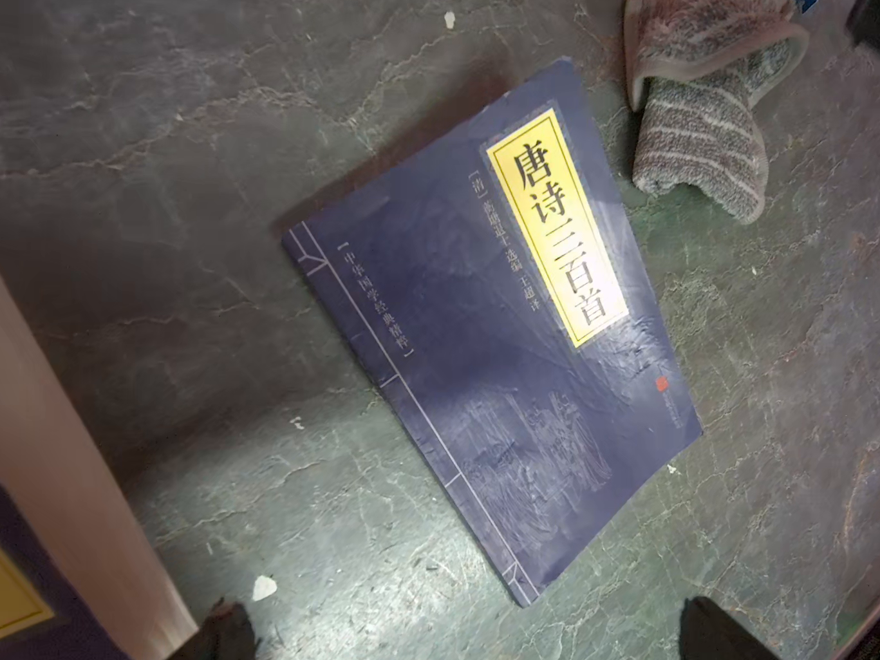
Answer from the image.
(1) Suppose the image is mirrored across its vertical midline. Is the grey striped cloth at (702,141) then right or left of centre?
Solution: left
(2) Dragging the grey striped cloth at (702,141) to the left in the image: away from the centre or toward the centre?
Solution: toward the centre
